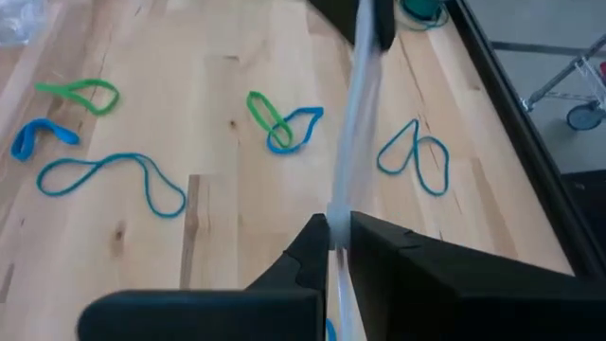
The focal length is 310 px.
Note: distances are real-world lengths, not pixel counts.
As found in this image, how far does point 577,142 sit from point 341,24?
1786mm

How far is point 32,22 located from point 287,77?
0.936ft

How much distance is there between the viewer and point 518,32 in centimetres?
177.5

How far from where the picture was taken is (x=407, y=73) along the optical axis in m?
0.389

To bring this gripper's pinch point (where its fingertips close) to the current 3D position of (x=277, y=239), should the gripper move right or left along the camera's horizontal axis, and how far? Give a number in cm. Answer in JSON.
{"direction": "left", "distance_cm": 3.4}

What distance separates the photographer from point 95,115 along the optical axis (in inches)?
11.53

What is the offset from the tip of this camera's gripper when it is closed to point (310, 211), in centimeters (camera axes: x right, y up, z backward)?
(-0.6, -1.7, -17.1)

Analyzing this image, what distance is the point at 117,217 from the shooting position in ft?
0.826

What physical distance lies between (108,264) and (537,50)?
2215mm

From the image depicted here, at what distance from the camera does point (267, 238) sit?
0.860 feet

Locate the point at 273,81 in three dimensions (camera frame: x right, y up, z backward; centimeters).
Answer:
(-3.6, 10.2, -34.7)

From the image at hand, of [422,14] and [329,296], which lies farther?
[422,14]

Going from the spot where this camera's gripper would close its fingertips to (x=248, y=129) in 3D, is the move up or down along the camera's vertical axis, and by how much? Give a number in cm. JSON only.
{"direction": "up", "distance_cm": 6.2}

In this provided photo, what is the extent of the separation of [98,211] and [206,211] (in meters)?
0.087

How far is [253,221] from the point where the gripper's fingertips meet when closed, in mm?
170

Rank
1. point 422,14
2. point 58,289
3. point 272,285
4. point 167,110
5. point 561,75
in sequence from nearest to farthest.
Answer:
point 272,285 → point 58,289 → point 167,110 → point 422,14 → point 561,75

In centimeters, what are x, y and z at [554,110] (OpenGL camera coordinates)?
(121.4, 30.2, -147.8)

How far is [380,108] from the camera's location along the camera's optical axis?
1.158 ft

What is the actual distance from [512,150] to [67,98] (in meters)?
0.479

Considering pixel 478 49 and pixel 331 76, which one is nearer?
pixel 331 76

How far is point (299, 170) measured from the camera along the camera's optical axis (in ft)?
0.980

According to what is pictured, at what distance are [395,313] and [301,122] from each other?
0.941 feet

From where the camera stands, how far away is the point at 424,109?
36.3cm

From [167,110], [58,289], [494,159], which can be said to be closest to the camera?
[58,289]

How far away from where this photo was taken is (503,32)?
5.744 ft

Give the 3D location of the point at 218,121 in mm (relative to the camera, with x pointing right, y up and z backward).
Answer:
(-88, 51, -311)

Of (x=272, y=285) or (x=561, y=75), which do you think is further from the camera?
(x=561, y=75)
